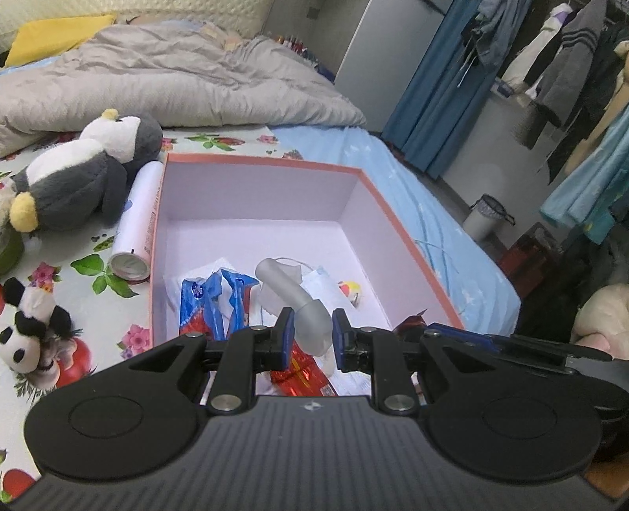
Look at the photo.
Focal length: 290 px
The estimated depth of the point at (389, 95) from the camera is 210.0 centimetres.
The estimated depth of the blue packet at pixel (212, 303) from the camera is 28.6 centimetres.
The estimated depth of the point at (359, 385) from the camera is 32.9 centimetres.
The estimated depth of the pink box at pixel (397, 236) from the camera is 40.0 centimetres.
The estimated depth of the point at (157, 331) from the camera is 21.8 centimetres.
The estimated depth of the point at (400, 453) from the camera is 4.3 centimetres.
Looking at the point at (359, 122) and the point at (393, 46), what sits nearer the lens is the point at (359, 122).
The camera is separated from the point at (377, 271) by 44.4 centimetres.
